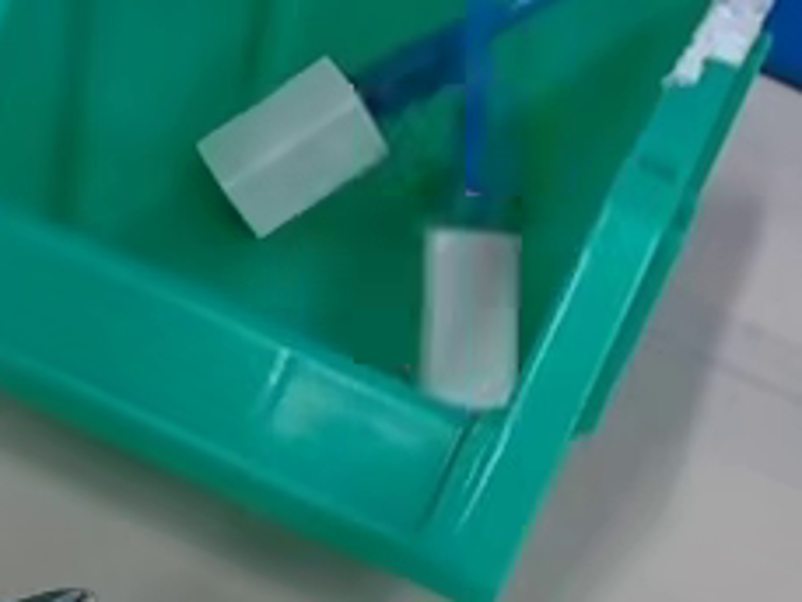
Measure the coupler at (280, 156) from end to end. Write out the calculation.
Real size: about 3.1 cm
Edge pixels: (226, 193), (362, 101)
Size in pixels = sqrt((362 - 226)^2 + (193 - 101)^2) = 164 px
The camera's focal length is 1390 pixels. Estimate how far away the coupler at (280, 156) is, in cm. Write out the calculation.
Depth = focal length * real size / size in pixels = 1390 * 3.1 / 164 = 26.3 cm
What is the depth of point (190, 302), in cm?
19.4
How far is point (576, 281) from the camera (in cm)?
20.0
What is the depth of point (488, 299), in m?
0.240
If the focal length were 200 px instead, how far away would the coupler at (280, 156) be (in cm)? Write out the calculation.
Depth = focal length * real size / size in pixels = 200 * 3.1 / 164 = 3.8 cm
